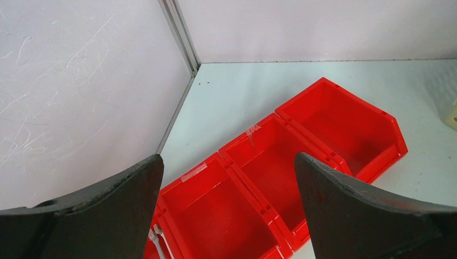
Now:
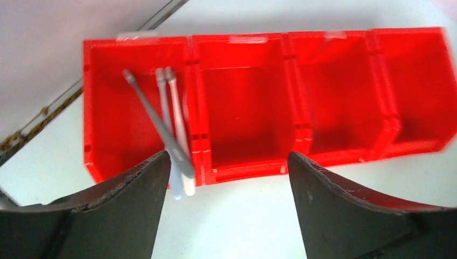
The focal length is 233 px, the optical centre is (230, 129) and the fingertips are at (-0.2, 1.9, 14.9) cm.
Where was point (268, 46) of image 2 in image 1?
[212, 166]
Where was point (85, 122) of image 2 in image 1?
out of view
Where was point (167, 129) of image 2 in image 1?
out of view
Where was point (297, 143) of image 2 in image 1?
[271, 226]
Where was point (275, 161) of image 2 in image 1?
[270, 251]
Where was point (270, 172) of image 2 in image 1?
out of view
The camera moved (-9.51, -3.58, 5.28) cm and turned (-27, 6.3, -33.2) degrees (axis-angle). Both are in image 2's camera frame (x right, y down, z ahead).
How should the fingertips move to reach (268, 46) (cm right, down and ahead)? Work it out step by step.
In image 1: (212, 166)
Lens distortion: small
With the camera's turn undone = (212, 166) rotated by (27, -6.3, 33.2) degrees = (200, 34)
Disparity in x = 200 - 268 = -68 px
Pixels from centre = 200 - 230 = -30 px
Depth = (focal length · move right - pixels from centre · move ahead) / disparity = (233 · (-9.51) - (-30) · 5.28) / (-68) = (-2215.83 - (-158.4)) / (-68) = -2057.43 / (-68) = 30.3 cm
Right of the camera = (x - centre x) · depth / focal length = (268 - 230) · 30.3 / 233 = 4.9 cm
Down from the camera = (y - centre y) · depth / focal length = (46 - 129) · 30.3 / 233 = -10.8 cm
From the fingertips = (right, down, depth) - fingertips = (4.9, -10.8, 30.3) - (-0.2, 1.9, 14.9) = (5.1, -12.7, 15.4) cm
Would closing now pinch that exact spot? no
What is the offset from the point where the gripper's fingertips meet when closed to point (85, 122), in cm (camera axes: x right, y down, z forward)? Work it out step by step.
In image 1: out of view, so can't triangulate
Estimated depth ≈ 24.3 cm
Right of the camera ≈ -15.3 cm
Down from the camera ≈ -0.8 cm
From the fingertips = (right, down, depth) - fingertips = (-15.3, -0.8, 24.3) - (-0.2, 1.9, 14.9) = (-15.1, -2.7, 9.4) cm
Would closing now pinch that exact spot? no
